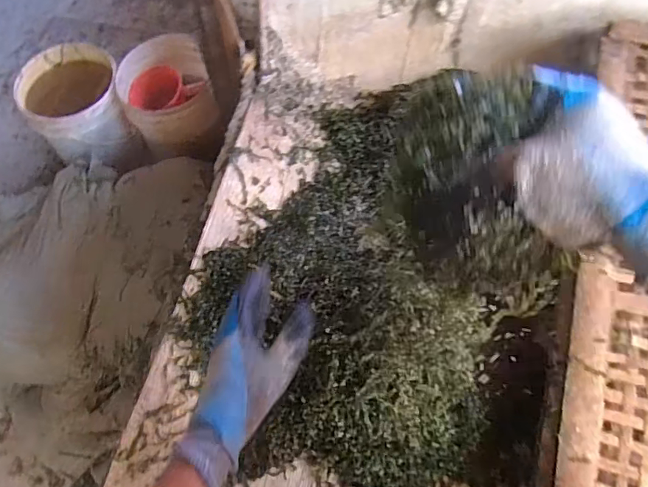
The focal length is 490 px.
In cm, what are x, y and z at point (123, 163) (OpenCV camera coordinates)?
(-70.1, -27.7, 160.8)

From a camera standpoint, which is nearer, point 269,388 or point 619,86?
point 269,388

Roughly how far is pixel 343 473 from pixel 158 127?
1.16 meters

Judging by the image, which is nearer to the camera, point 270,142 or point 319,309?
point 319,309

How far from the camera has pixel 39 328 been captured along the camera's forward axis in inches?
41.82

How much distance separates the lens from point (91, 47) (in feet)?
4.68

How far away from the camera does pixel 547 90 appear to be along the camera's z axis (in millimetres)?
310

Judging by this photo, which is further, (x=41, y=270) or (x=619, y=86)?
(x=41, y=270)

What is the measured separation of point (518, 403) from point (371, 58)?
602mm

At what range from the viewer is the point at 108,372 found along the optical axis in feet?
3.30

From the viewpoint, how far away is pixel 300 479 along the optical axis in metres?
0.60

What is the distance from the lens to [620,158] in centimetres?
28.0

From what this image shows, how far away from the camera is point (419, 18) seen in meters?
0.80

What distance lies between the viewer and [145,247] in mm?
1066

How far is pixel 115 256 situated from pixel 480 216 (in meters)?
0.94

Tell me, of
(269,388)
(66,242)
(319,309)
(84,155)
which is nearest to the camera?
(269,388)

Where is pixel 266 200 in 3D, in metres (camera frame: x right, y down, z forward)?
(-0.097, -0.069, 0.783)

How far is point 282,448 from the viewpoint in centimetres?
60.7

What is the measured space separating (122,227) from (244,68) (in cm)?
52.3

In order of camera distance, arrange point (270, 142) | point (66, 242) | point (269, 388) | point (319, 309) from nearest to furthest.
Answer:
point (269, 388) → point (319, 309) → point (270, 142) → point (66, 242)

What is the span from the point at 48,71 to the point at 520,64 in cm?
131.4

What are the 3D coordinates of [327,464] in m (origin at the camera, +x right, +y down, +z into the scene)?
(0.001, 0.272, 0.607)

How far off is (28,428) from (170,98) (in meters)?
1.01
